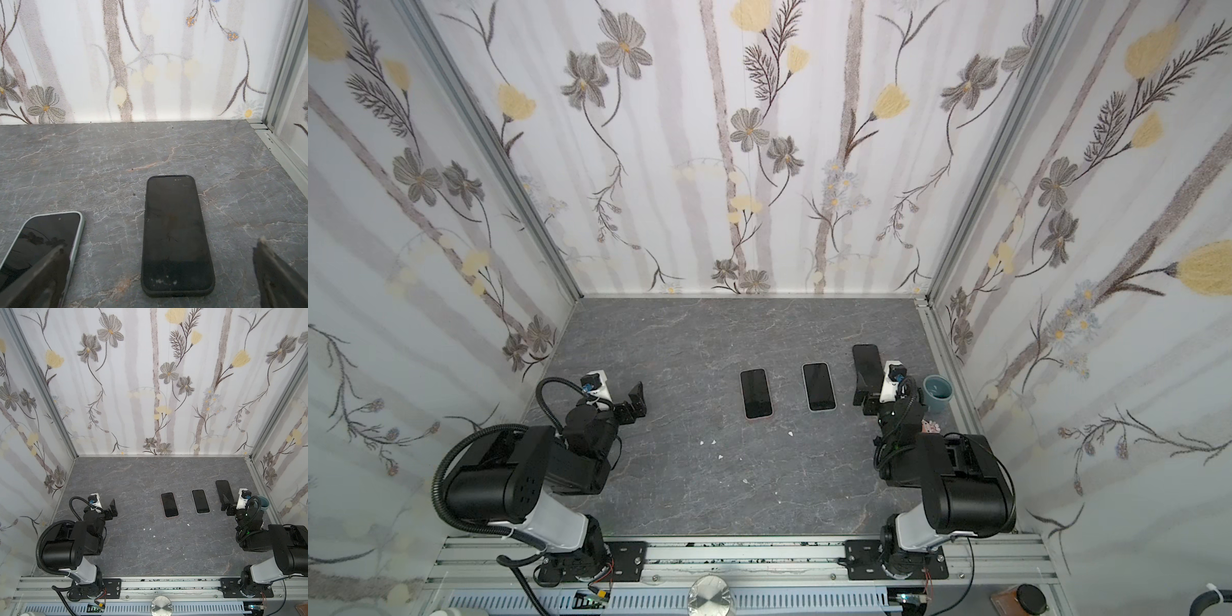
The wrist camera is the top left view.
Quick check: width of the black slab @ (176, 237)? Answer in a sentence.
Answer:
The black slab @ (176, 237) measures 7.4 cm across.
Looking at this picture, how long is the black slab @ (176, 237)? Answer in a sentence.
Answer:
Based on the photo, the length of the black slab @ (176, 237) is estimated at 14.7 cm.
